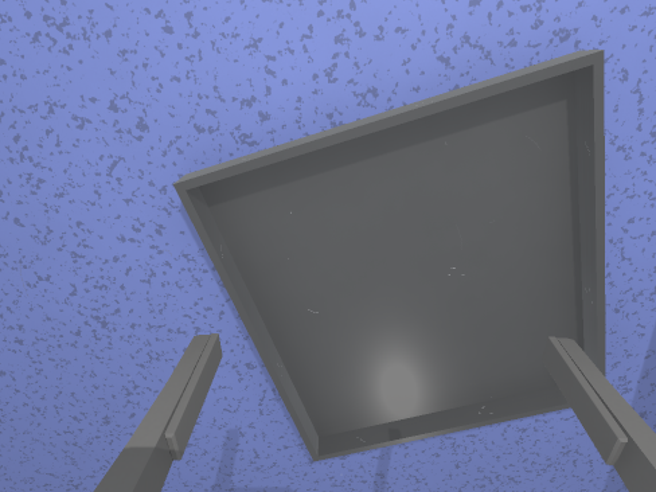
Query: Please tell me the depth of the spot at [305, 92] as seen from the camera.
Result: Approximately 205 mm.
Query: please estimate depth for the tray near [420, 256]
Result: Approximately 240 mm.
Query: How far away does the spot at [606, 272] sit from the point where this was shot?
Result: Approximately 244 mm.
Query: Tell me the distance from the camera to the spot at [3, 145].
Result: Approximately 222 mm.
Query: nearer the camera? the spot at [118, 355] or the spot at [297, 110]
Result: The spot at [297, 110].
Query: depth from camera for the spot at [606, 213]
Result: Approximately 228 mm.
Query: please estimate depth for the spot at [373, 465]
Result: Approximately 328 mm.
